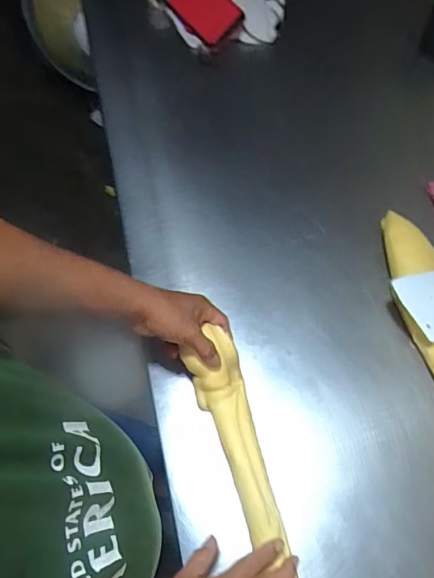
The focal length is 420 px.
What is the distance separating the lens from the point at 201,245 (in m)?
0.716

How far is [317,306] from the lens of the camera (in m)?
0.644

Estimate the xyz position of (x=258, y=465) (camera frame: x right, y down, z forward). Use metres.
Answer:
(0.054, 0.234, 0.503)

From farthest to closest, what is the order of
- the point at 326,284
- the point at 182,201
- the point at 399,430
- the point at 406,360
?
the point at 182,201, the point at 326,284, the point at 406,360, the point at 399,430

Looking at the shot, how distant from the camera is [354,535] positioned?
46.8cm

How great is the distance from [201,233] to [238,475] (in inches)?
15.58

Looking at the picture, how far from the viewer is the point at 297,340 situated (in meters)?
0.615

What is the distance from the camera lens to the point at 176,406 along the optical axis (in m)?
0.583

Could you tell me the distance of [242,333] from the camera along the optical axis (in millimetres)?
630

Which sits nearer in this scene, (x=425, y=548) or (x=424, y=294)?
(x=425, y=548)

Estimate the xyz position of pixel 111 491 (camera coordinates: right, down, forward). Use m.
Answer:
(-0.082, 0.157, 0.298)

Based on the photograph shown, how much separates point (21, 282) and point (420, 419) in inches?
20.44

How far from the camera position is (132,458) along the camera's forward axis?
1.174 ft

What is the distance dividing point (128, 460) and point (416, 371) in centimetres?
43.9

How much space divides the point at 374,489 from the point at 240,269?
1.269 feet

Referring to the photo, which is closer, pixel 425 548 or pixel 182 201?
pixel 425 548

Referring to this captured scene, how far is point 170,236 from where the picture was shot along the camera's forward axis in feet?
2.408

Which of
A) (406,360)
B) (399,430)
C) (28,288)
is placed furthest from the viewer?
(406,360)

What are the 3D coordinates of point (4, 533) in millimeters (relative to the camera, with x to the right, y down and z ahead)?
(-116, 133, 207)

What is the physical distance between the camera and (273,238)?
0.709 m

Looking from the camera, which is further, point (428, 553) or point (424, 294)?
point (424, 294)

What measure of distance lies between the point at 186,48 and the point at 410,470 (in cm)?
87.2

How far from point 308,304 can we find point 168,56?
24.68 inches
